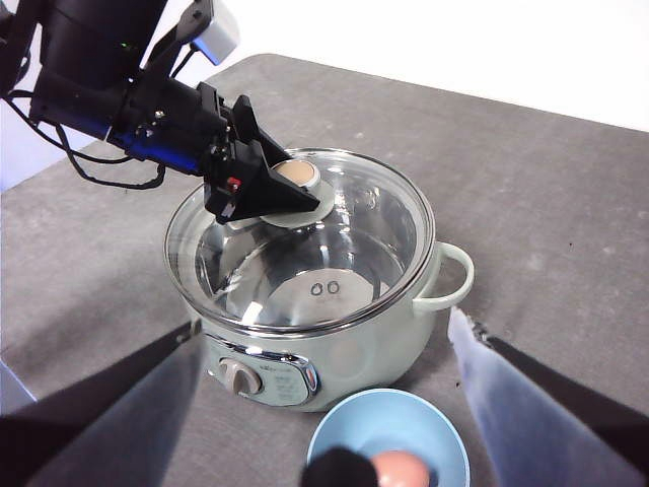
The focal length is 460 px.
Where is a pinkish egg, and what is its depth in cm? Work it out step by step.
Location: (402, 469)
Edges: (375, 469), (428, 469)
Apparent span = 428 - 375 = 53 px
Real span ≈ 4.1 cm
Depth = focal length · real span / apparent span = 460 · 4.1 / 53 = 35.6 cm
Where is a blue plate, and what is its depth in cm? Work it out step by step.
Location: (335, 436)
Edges: (321, 421), (463, 447)
Apparent span = √((463 - 321)² + (447 - 421)²) = 144 px
Real span ≈ 11.2 cm
Depth = focal length · real span / apparent span = 460 · 11.2 / 144 = 35.8 cm
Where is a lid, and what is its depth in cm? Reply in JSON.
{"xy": [335, 254], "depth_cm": 51.3}
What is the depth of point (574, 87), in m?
0.713
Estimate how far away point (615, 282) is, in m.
0.502
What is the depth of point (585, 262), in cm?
52.8
